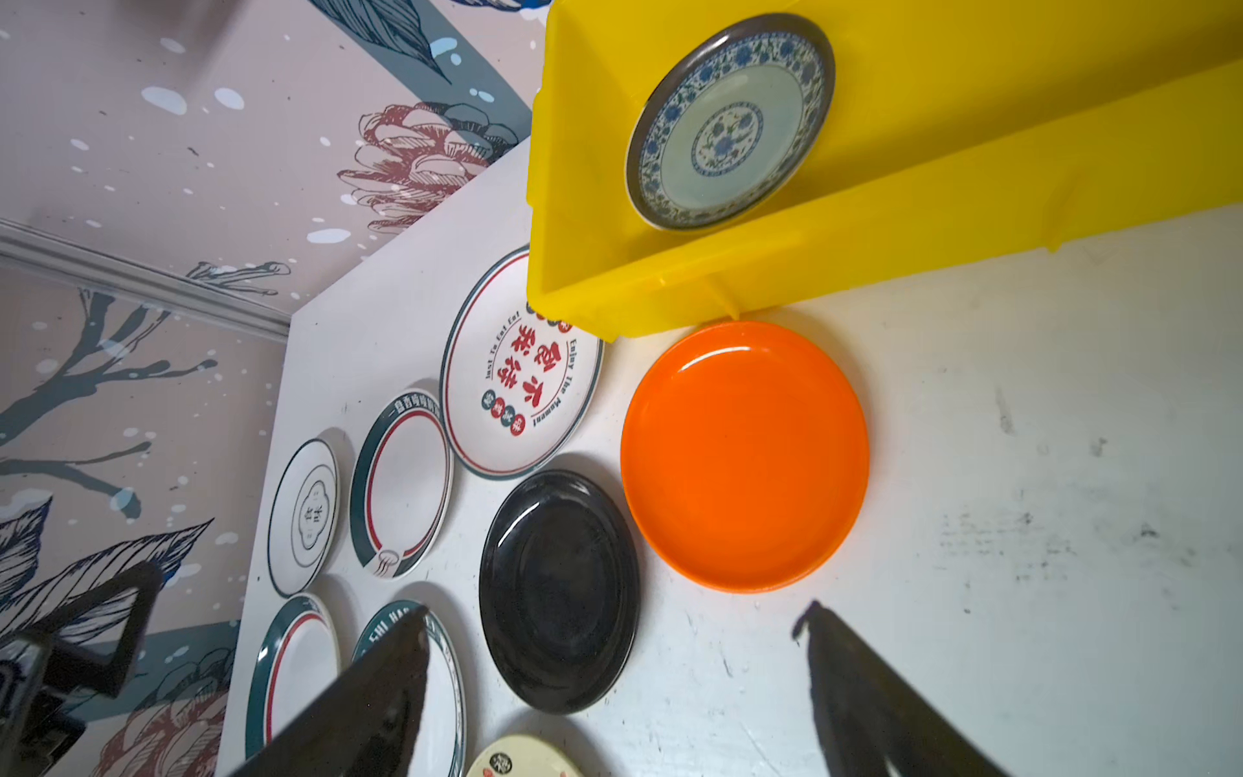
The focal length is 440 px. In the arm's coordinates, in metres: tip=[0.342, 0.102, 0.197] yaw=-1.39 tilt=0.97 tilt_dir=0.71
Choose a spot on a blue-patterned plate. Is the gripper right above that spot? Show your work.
Blue-patterned plate: at (735, 111)
Where the gripper would land: (811, 577)
Gap right in the picture ≈ -0.007 m
Gap up in the picture ≈ 0.286 m
Picture right, in the arm's axes = (cos(yaw), sin(yaw)) = (cos(-1.39), sin(-1.39)) = (0.180, -0.984)
Picture up, in the arm's axes = (-sin(yaw), cos(yaw)) = (0.984, 0.180)
Move = gap right × picture right + gap up × picture up = -0.007 × (0.180, -0.984) + 0.286 × (0.984, 0.180) = (0.280, 0.058) m
New position = tip + move = (0.342, 0.102) + (0.280, 0.058) = (0.622, 0.160) m
Length of the move = √(0.280² + 0.058²) = 0.286 m
Lined up (within 0.02 m)? 0.286 ≥ 0.02, so no
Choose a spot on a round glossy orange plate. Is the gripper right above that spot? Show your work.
Round glossy orange plate: at (744, 438)
Where the gripper would land: (811, 577)
Gap right in the picture ≈ -0.032 m
Gap up in the picture ≈ 0.074 m
Picture right, in the arm's axes = (cos(yaw), sin(yaw)) = (cos(-1.39), sin(-1.39)) = (0.180, -0.984)
Picture up, in the arm's axes = (-sin(yaw), cos(yaw)) = (0.984, 0.180)
Move = gap right × picture right + gap up × picture up = -0.032 × (0.180, -0.984) + 0.074 × (0.984, 0.180) = (0.067, 0.045) m
New position = tip + move = (0.342, 0.102) + (0.067, 0.045) = (0.409, 0.147) m
Length of the move = √(0.067² + 0.045²) = 0.081 m
Lined up (within 0.02 m)? 0.081 ≥ 0.02, so no
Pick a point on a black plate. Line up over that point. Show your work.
Black plate: at (559, 568)
Where the gripper would land: (811, 577)
Gap right in the picture ≈ -0.183 m
Gap up in the picture ≈ 0.000 m
Picture right, in the arm's axes = (cos(yaw), sin(yaw)) = (cos(-1.39), sin(-1.39)) = (0.180, -0.984)
Picture up, in the arm's axes = (-sin(yaw), cos(yaw)) = (0.984, 0.180)
Move = gap right × picture right + gap up × picture up = -0.183 × (0.180, -0.984) + 0.000 × (0.984, 0.180) = (-0.033, 0.180) m
New position = tip + move = (0.342, 0.102) + (-0.033, 0.180) = (0.309, 0.282) m
Length of the move = √((-0.033)² + 0.180²) = 0.183 m
Lined up before moving (within 0.02 m)? 0.183 ≥ 0.02, so no
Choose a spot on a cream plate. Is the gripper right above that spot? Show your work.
Cream plate: at (520, 368)
Where the gripper would land: (811, 577)
Gap right in the picture ≈ -0.230 m
Gap up in the picture ≈ 0.158 m
Picture right, in the arm's axes = (cos(yaw), sin(yaw)) = (cos(-1.39), sin(-1.39)) = (0.180, -0.984)
Picture up, in the arm's axes = (-sin(yaw), cos(yaw)) = (0.984, 0.180)
Move = gap right × picture right + gap up × picture up = -0.230 × (0.180, -0.984) + 0.158 × (0.984, 0.180) = (0.114, 0.255) m
New position = tip + move = (0.342, 0.102) + (0.114, 0.255) = (0.456, 0.357) m
Length of the move = √(0.114² + 0.255²) = 0.279 m
Lined up (within 0.02 m)? 0.279 ≥ 0.02, so no
